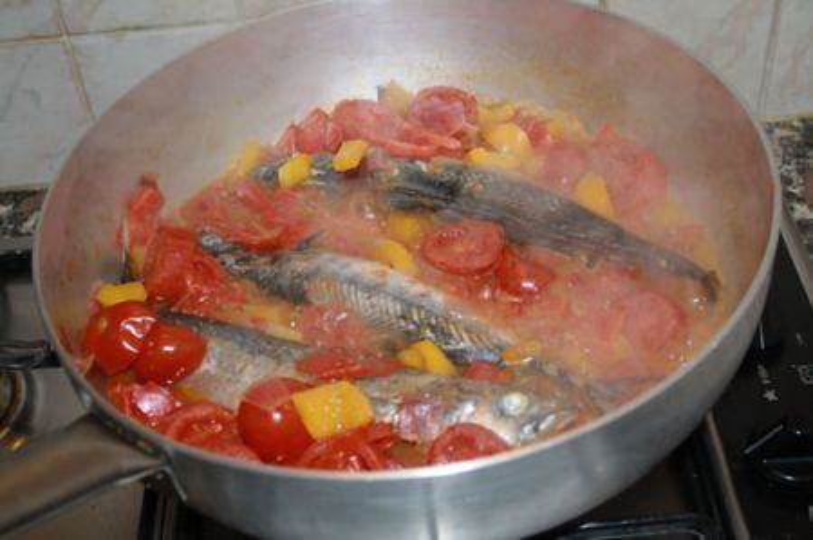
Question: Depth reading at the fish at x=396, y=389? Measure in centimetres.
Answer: Depth: 58.5 centimetres.

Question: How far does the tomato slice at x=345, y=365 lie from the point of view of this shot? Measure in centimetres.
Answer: The tomato slice at x=345, y=365 sits about 60.7 centimetres away.

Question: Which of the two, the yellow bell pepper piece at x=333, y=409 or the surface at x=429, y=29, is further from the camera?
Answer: The farther one is the surface at x=429, y=29.

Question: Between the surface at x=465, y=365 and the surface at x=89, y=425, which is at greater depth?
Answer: The surface at x=465, y=365 lies farther out.

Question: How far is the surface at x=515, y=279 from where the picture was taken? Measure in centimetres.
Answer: Depth: 65.4 centimetres.

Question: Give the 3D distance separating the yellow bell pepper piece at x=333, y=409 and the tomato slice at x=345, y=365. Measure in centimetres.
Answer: Around 3.8 centimetres, point to point.

